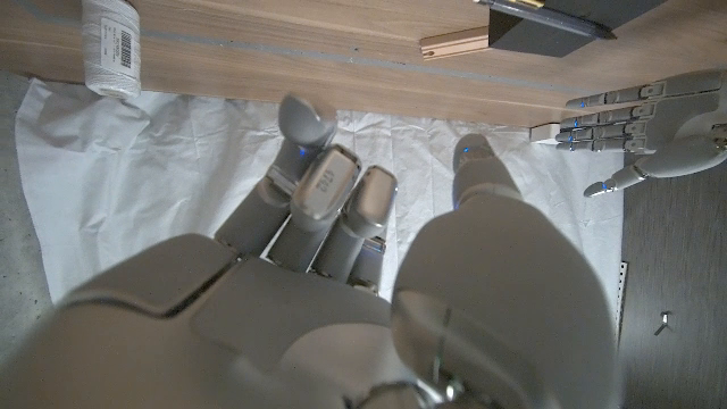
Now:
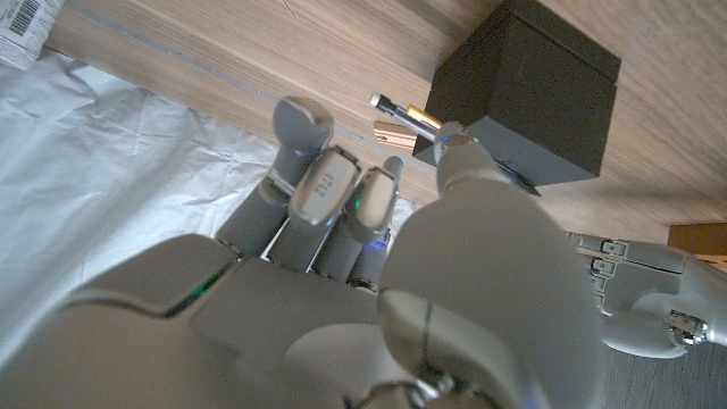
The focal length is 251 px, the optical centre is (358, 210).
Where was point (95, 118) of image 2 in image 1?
[157, 136]
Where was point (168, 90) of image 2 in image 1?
[210, 86]
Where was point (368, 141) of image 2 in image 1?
[411, 65]
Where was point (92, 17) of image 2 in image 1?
[152, 35]
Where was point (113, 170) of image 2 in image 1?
[188, 176]
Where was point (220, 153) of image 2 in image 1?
[268, 131]
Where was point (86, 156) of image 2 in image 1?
[164, 171]
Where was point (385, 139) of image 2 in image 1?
[434, 53]
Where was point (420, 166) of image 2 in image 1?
[462, 73]
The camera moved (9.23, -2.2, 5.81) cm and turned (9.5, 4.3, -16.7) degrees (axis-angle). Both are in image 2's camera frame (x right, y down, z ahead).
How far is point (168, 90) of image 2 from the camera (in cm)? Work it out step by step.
Match in image 1: (210, 86)
Lens distortion: small, but non-square pixels can throw off triangulation
Depth by eye ≈ 51.4 cm
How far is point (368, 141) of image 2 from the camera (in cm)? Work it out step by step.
Match in image 1: (411, 65)
Lens distortion: small, but non-square pixels can throw off triangulation
Depth by eye ≈ 42.4 cm
